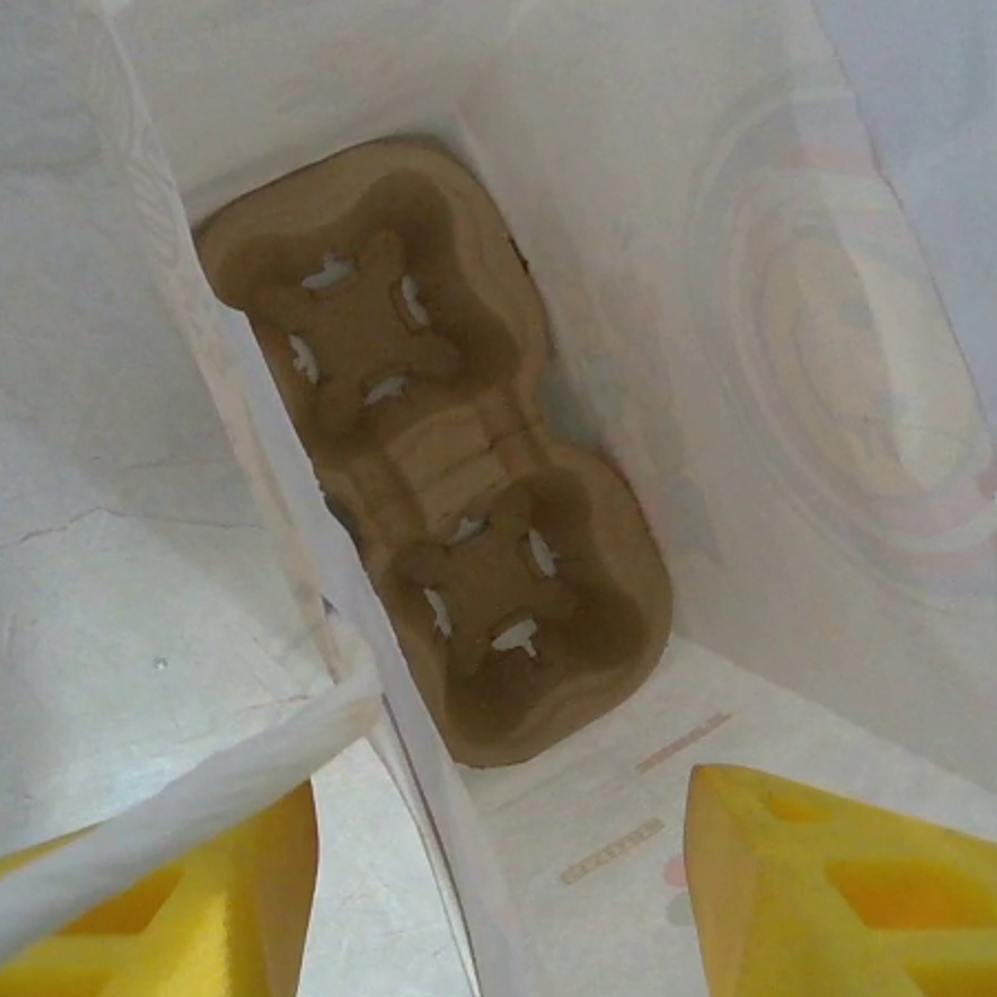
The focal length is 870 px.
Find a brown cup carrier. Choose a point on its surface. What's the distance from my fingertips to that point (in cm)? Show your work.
Where the fingertips would meet: at (500, 811), depth ≈ 9.3 cm
Brown cup carrier: at (369, 265), depth ≈ 32.0 cm
Ahead = object depth − fingertip depth = 32.0 − 9.3 = 22.7 cm
Right of the fingertips ≈ -4.6 cm
Down from the fingertips ≈ -11.6 cm
Distance = √(ahead² + right² + down²) = √(22.7² + (-4.6)² + (-11.6)²) = 25.9 cm
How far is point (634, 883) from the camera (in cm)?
37.2
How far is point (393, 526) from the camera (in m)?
0.322
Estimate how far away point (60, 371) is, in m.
0.295
